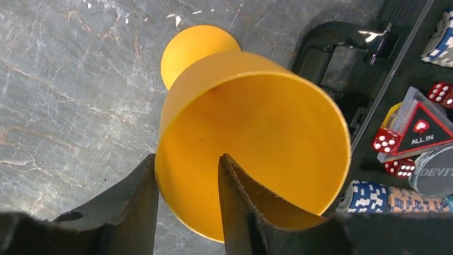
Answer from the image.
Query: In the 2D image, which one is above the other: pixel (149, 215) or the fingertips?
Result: the fingertips
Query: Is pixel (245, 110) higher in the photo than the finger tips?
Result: yes
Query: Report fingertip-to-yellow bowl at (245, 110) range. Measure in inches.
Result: 2.6 inches
